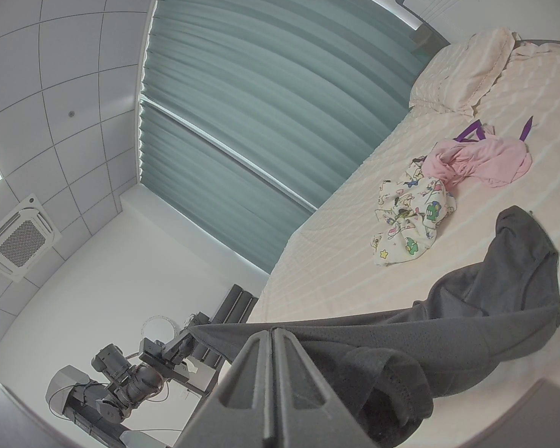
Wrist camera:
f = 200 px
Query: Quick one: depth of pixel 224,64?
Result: It's 1.45 m away.
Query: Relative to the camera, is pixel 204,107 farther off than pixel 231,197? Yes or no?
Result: No
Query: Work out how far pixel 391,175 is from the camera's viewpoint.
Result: It's 0.80 m away.
